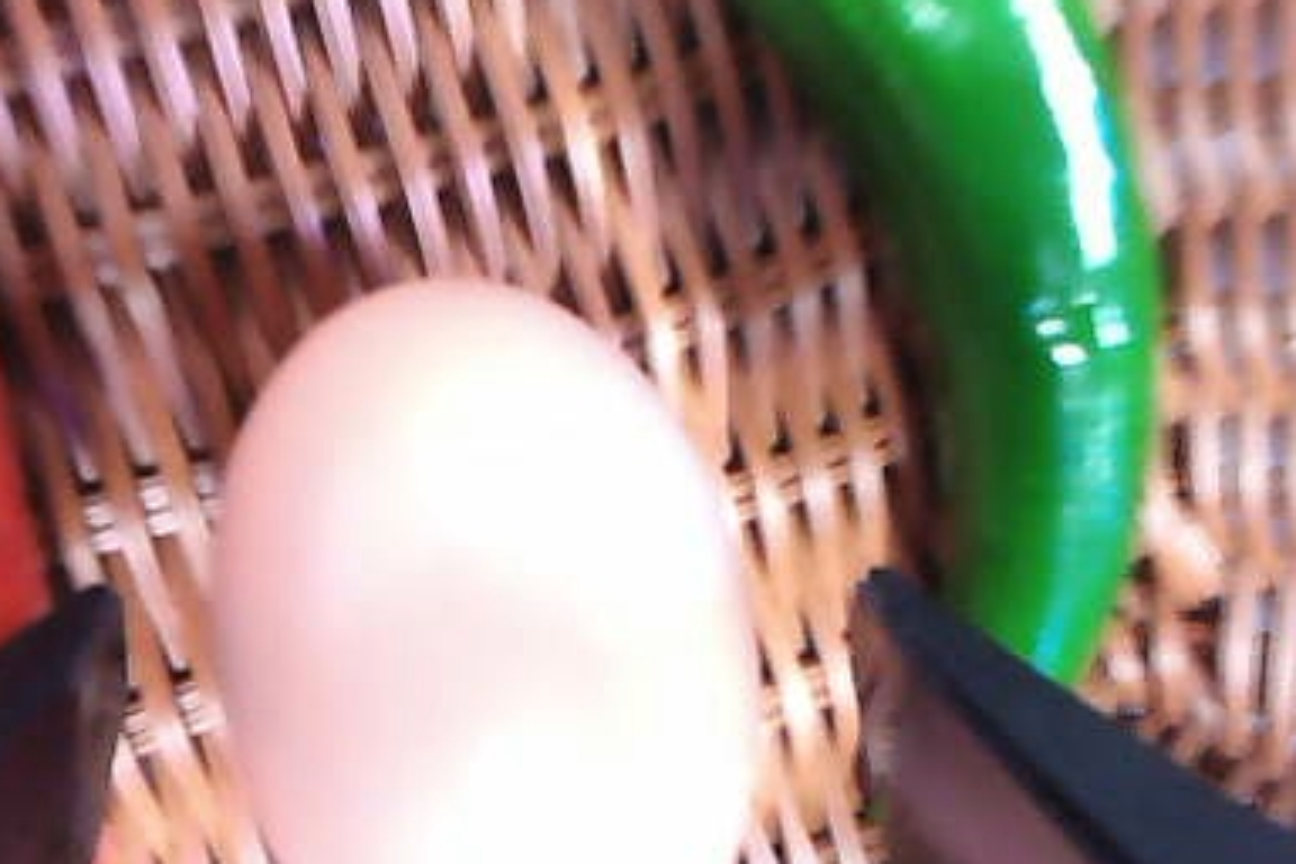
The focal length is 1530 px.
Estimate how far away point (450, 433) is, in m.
0.119
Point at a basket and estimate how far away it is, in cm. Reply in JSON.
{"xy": [345, 21], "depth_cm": 14.1}
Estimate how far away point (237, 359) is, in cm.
14.4
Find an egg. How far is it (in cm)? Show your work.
Position in the image: (487, 653)
Edge pixels: (225, 696), (745, 613)
Size in the image = sqrt((745 - 225)^2 + (696 - 613)^2) = 527 px
True size ≈ 4.2 cm
Distance = focal length * true size / size in the image = 1530 * 4.2 / 527 = 12.2 cm
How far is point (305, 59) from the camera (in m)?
0.142
